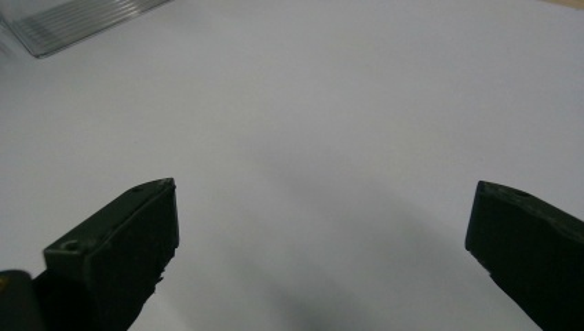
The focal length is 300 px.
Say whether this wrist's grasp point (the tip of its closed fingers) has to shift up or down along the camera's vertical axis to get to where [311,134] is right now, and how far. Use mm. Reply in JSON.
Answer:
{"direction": "up", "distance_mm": 27}

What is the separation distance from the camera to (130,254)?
0.218 feet

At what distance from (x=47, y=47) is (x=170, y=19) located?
118 millimetres

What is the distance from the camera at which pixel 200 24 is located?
305mm

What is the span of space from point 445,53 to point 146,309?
280mm

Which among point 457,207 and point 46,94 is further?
point 46,94

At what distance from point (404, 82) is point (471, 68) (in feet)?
0.192

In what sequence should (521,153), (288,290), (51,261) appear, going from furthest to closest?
1. (521,153)
2. (288,290)
3. (51,261)

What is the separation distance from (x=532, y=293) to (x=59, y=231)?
0.213 metres

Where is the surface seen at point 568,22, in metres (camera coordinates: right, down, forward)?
(0.249, -0.129, 0.270)

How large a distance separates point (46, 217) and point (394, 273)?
198mm

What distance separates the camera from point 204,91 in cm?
23.7

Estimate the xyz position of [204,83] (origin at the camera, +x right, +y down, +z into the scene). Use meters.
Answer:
(-0.071, -0.067, 0.244)

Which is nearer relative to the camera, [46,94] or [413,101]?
[413,101]

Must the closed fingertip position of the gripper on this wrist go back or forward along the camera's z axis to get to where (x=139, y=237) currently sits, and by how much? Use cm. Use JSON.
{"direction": "back", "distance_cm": 4.2}

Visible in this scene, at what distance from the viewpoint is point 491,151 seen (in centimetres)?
18.7

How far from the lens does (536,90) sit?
21.8cm

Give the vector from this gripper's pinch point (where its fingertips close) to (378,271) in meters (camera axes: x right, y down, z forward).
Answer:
(0.033, 0.045, 0.034)

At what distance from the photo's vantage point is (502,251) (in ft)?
0.257

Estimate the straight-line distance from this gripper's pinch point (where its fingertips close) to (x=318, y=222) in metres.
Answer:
0.057

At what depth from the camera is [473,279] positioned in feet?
0.462

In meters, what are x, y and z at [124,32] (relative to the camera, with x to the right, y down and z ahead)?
(-0.170, -0.135, 0.302)

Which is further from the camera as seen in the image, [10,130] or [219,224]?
[10,130]

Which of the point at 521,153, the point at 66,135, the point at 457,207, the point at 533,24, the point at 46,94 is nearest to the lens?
the point at 457,207

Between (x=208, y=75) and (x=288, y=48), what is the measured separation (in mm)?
75

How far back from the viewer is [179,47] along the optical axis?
0.279 meters

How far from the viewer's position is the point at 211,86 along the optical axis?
241mm
